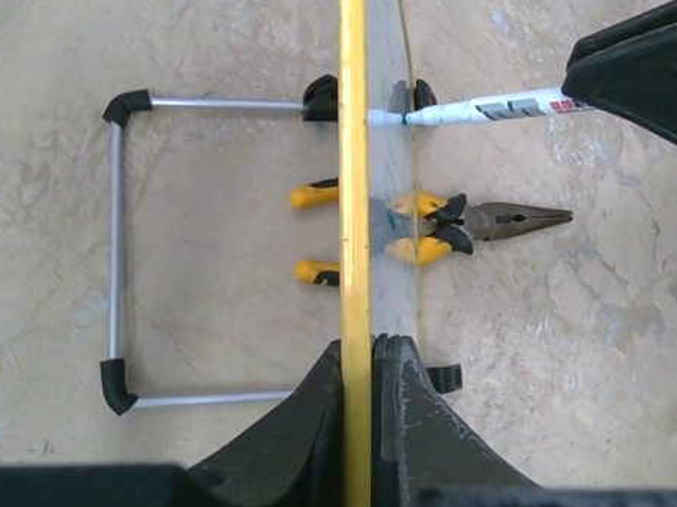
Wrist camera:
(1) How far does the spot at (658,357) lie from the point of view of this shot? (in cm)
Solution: 36.6
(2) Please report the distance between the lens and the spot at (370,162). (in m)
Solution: 0.133
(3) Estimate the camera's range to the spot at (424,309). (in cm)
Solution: 34.8
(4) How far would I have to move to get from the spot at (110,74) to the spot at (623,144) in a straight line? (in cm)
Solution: 29.8
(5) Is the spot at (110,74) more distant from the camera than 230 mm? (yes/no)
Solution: yes
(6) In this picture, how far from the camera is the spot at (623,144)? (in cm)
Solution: 38.5
